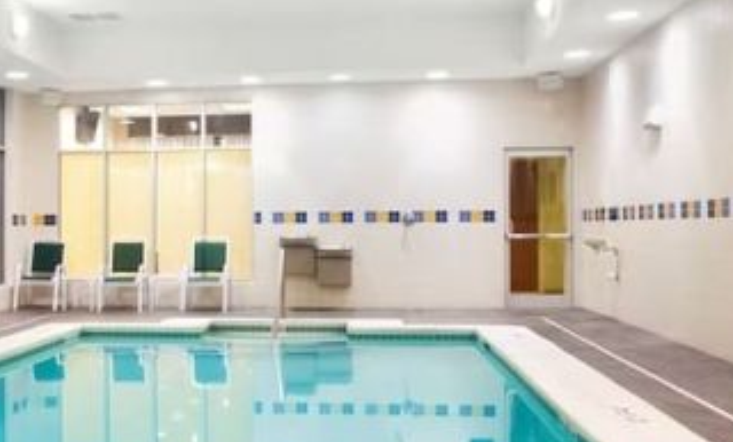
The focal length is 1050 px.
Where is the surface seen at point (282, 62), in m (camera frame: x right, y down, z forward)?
(-0.85, -1.56, 10.55)

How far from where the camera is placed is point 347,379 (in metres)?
6.85

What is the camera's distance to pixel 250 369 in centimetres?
729

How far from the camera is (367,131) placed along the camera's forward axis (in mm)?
11452

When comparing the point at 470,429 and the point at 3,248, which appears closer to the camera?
the point at 470,429

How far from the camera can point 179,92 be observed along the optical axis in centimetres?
1153

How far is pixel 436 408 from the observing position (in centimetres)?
581

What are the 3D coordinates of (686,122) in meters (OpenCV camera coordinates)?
(2.23, -0.68, 7.79)

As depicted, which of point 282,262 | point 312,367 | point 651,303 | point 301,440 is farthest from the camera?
point 282,262

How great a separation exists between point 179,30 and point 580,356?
5432 mm

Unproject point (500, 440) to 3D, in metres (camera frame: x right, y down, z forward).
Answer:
(0.62, 1.04, 4.97)

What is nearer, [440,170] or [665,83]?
[665,83]

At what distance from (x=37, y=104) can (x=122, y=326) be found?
11.7 ft

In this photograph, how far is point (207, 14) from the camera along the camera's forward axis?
394 inches

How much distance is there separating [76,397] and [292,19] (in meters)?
5.35

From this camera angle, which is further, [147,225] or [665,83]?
[147,225]

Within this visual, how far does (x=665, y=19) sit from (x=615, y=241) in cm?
235

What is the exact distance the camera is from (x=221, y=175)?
38.3ft

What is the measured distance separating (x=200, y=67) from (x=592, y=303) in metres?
4.60

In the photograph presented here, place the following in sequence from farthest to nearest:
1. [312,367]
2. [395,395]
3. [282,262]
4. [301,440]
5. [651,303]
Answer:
[282,262] > [651,303] > [312,367] > [395,395] > [301,440]

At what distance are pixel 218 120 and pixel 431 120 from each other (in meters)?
2.35

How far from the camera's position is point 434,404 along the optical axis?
19.5 ft

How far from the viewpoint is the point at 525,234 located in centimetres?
1155
